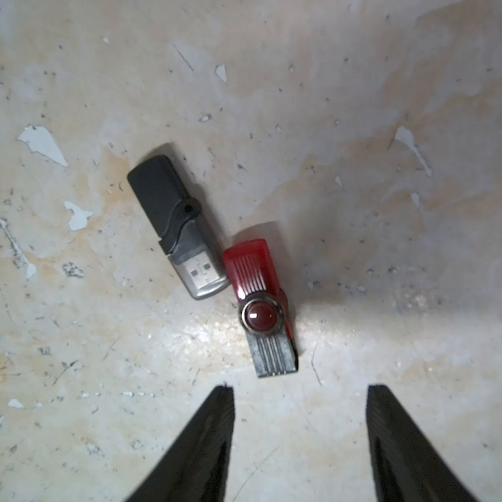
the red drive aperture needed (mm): 20
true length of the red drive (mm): 54
